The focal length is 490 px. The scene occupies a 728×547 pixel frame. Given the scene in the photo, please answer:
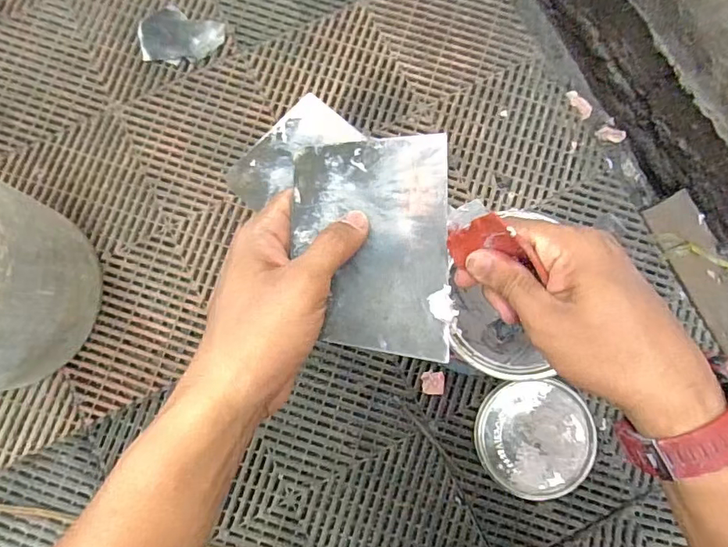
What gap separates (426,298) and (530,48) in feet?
1.95

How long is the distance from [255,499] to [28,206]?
44.9 centimetres

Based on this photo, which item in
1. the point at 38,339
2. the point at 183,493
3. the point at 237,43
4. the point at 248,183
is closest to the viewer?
the point at 183,493

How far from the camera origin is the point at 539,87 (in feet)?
2.38

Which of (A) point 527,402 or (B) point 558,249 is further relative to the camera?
(A) point 527,402

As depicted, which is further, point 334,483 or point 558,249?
point 334,483

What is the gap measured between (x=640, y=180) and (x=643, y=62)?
0.22 m

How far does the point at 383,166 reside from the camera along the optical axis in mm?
313

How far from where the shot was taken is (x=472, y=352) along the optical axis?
472 mm

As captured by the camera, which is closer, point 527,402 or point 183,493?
point 183,493

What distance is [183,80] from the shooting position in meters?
0.73

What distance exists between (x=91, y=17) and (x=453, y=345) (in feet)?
2.36

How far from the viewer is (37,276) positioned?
1.728ft

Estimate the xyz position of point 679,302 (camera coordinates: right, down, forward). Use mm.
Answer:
(440, 40, 685)

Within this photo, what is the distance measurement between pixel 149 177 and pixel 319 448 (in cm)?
44.8

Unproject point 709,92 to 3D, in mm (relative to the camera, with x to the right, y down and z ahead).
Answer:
(498, -261, 707)

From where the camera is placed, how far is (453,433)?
25.89 inches

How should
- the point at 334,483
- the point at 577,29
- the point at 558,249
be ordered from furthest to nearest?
1. the point at 577,29
2. the point at 334,483
3. the point at 558,249

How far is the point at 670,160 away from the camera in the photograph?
0.86 metres

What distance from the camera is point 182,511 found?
23.9 centimetres

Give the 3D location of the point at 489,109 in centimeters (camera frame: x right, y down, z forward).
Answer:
(18.3, -24.0, 71.8)

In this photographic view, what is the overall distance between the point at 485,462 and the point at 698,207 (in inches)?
23.15

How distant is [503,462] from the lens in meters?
0.65
